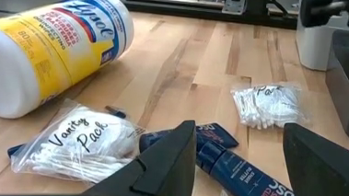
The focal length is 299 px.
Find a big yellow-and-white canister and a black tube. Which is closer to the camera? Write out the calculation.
Big yellow-and-white canister: pixel (37, 47), depth ≈ 31.4 cm
Black tube: pixel (243, 184), depth ≈ 26.5 cm
Comparison: 26.5 < 31.4
Closer: black tube
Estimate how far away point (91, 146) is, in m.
0.270
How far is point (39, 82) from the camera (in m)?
0.316
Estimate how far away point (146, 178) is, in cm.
6.5
